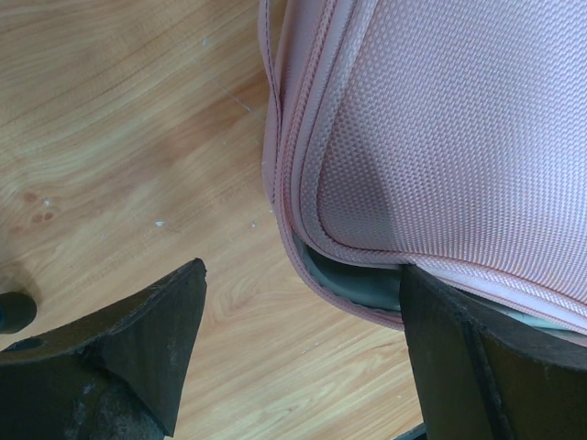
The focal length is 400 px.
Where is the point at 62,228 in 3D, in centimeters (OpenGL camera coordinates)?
(-11.2, -0.4, -19.5)

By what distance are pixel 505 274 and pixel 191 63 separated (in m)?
0.153

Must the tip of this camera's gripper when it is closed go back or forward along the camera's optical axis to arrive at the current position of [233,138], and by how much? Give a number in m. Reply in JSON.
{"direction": "forward", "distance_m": 0.043}

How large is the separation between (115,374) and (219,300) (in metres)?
0.148

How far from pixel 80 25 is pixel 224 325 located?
16.4 cm

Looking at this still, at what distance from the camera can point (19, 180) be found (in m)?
0.184

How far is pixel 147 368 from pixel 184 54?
135 mm

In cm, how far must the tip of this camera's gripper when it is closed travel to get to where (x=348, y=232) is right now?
3.1

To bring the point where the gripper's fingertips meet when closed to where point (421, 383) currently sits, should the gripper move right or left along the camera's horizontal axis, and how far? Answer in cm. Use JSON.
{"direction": "right", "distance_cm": 3.6}

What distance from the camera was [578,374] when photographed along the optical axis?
53 millimetres

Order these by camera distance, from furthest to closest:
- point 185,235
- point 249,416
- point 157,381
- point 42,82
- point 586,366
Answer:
point 249,416 > point 185,235 > point 42,82 > point 157,381 > point 586,366

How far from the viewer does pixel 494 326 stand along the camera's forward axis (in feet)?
0.284

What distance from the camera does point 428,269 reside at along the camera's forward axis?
0.131 metres

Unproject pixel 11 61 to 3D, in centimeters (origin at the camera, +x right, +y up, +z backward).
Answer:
(-11.6, 6.5, -16.6)

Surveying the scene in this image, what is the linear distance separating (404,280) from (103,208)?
5.72 inches

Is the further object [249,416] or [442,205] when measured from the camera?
[249,416]

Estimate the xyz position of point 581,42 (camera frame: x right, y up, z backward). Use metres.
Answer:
(0.074, 0.046, -0.100)

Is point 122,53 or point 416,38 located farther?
point 122,53

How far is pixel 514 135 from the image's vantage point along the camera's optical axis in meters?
0.110

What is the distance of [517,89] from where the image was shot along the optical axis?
10.5cm

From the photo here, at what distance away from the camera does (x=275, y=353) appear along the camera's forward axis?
0.245m

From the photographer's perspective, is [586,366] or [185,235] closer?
[586,366]

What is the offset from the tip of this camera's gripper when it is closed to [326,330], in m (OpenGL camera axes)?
(0.018, -0.050, -0.096)

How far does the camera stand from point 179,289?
0.117m

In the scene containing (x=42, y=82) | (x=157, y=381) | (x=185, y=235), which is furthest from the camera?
(x=185, y=235)

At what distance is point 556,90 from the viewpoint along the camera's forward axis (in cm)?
10.5

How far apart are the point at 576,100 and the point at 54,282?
23.2cm
